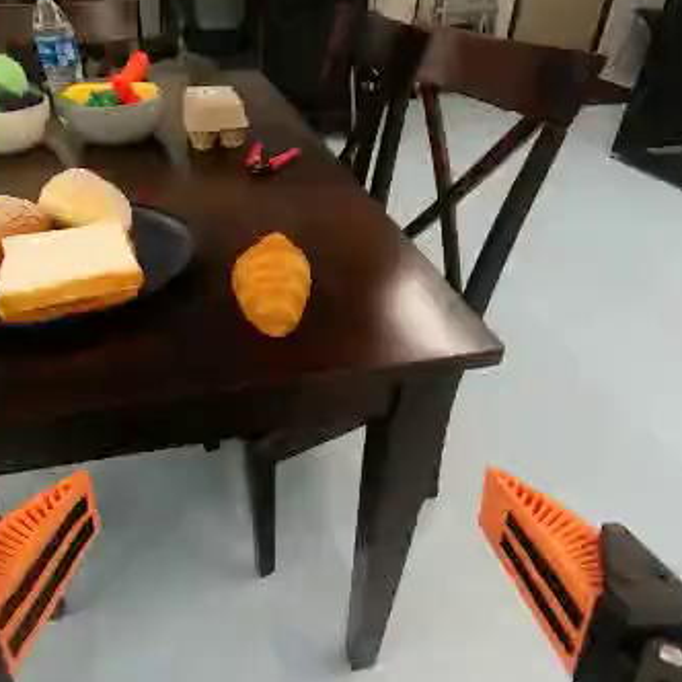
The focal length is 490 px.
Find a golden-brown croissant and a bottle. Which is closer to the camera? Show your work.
Golden-brown croissant: pixel (272, 274), depth ≈ 40.9 cm
Bottle: pixel (52, 31), depth ≈ 80.3 cm
Comparison: 40.9 < 80.3
Answer: golden-brown croissant
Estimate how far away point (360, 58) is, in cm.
100.8
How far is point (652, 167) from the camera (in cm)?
283.3
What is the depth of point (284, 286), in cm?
40.3
